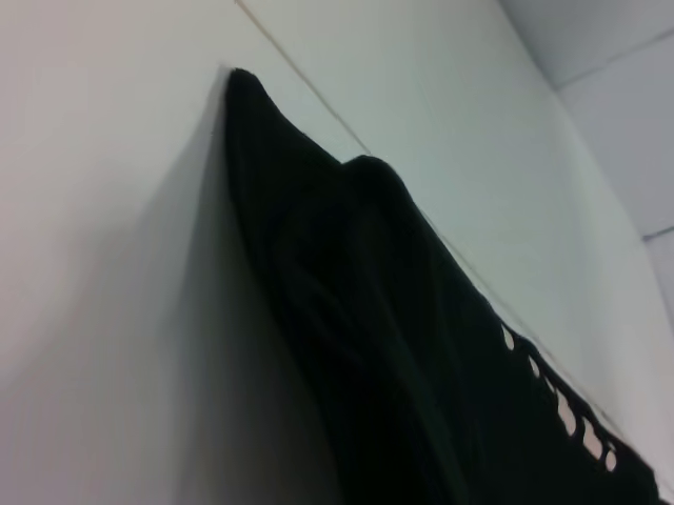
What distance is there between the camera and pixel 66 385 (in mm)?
165

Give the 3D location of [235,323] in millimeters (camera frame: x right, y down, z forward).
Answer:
(-33, 23, 224)

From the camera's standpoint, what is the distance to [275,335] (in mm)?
240

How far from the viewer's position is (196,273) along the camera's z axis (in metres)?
0.218

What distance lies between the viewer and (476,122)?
570 mm

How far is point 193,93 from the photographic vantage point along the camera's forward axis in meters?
0.253

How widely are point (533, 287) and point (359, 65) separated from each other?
0.795 ft

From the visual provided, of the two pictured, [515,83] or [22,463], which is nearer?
[22,463]

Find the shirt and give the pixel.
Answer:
(369, 316)

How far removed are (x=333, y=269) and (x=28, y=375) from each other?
12.0cm

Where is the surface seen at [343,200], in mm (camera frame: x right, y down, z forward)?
(6, -25, 283)

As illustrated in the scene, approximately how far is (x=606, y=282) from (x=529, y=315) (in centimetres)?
33.0

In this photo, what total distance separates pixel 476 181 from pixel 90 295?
0.381m

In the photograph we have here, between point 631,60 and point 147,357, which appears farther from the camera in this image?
point 631,60

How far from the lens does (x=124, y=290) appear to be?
0.190 metres

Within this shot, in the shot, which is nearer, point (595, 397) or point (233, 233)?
point (233, 233)

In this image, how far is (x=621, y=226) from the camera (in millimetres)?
1031

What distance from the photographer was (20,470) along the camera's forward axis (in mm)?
148
